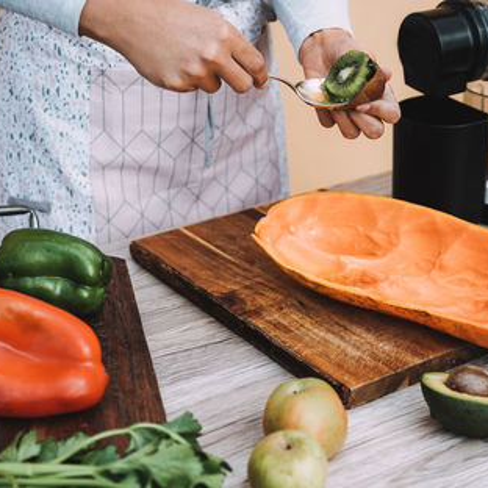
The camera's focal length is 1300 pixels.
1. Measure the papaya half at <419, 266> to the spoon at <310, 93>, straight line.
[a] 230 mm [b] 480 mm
[a] 230 mm
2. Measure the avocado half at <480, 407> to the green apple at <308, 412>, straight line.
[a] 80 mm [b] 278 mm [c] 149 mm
[c] 149 mm
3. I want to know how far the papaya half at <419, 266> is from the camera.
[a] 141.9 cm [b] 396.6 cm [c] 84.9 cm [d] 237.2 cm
[a] 141.9 cm
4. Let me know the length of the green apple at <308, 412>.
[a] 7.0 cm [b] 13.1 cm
[a] 7.0 cm
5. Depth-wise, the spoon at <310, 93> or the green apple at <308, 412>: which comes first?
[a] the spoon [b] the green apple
[b] the green apple
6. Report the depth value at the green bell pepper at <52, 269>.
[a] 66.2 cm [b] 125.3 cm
[b] 125.3 cm
